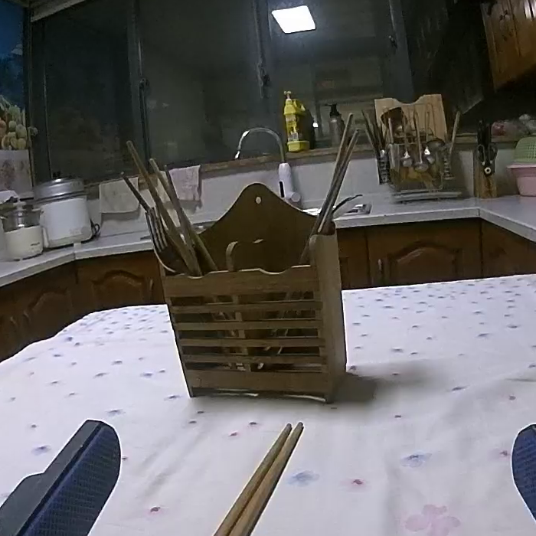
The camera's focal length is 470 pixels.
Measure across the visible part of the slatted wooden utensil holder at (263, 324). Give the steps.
Actual span ≈ 18.9 cm
Opposite edges: (246, 188), (259, 393)
Apparent span = √((259 − 246)² + (393 − 188)²) = 205 px
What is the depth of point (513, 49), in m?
1.487
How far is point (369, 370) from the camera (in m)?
0.441
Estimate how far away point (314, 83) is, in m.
2.041
